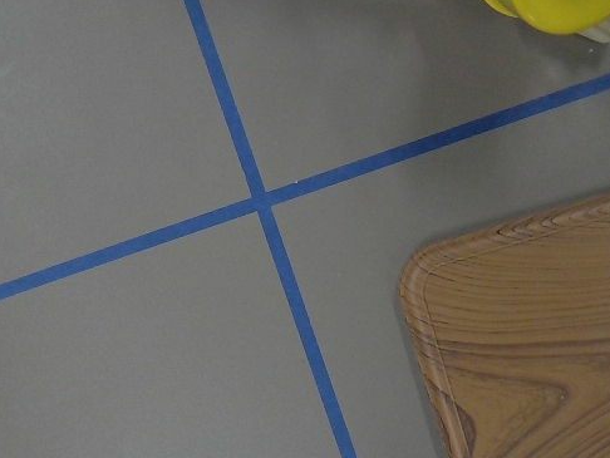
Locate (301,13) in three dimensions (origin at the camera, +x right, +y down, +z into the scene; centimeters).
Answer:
(-0.2, -14.6, 39.6)

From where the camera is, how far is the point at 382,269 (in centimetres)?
39.5

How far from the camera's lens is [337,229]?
0.396 m

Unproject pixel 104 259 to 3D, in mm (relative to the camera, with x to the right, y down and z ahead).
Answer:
(-139, 21, 407)

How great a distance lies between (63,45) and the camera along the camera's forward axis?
16.00 inches

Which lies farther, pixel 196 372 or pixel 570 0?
pixel 196 372

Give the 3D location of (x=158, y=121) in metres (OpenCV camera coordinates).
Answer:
(-0.100, -0.074, 0.403)

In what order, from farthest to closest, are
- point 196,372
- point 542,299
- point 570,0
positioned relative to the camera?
point 196,372, point 542,299, point 570,0

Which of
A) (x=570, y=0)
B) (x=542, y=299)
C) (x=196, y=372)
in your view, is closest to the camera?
(x=570, y=0)

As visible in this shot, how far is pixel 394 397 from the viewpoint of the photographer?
0.395m

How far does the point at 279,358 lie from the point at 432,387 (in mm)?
105

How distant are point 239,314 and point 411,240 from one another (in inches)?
5.05

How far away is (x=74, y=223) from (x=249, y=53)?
168 mm

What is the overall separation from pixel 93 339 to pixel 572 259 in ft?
1.075

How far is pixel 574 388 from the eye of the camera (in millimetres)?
374

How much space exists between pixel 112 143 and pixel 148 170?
1.22 inches

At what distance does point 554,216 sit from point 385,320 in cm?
12.9

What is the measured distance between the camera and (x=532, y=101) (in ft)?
1.270

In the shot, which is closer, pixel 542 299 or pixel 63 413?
pixel 542 299

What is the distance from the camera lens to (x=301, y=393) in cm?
40.0

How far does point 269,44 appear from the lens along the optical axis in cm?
39.8

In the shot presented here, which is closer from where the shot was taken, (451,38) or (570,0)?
(570,0)

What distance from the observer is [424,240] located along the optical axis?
0.392m
